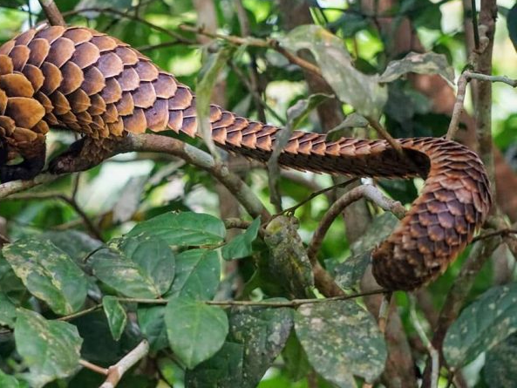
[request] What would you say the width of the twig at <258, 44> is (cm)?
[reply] Close to 0.8 cm.
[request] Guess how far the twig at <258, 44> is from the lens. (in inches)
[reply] That's 51.3 in.
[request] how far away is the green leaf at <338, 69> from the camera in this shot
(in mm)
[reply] 1327 mm from the camera.
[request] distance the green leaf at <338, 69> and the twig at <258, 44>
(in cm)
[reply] That's roughly 9.2 cm.
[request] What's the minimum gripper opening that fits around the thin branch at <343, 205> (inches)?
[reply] That'd be about 0.6 in.
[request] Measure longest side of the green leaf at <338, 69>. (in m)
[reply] That's around 0.124 m.
